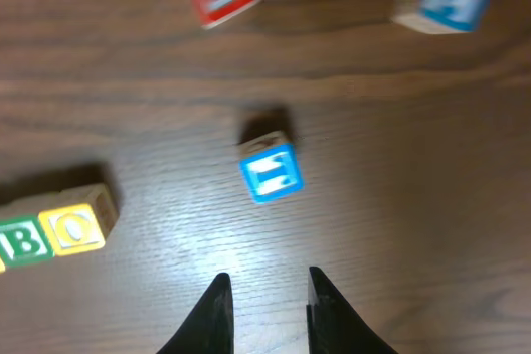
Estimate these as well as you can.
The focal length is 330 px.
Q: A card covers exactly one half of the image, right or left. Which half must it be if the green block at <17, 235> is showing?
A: right
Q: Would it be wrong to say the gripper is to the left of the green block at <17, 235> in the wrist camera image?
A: yes
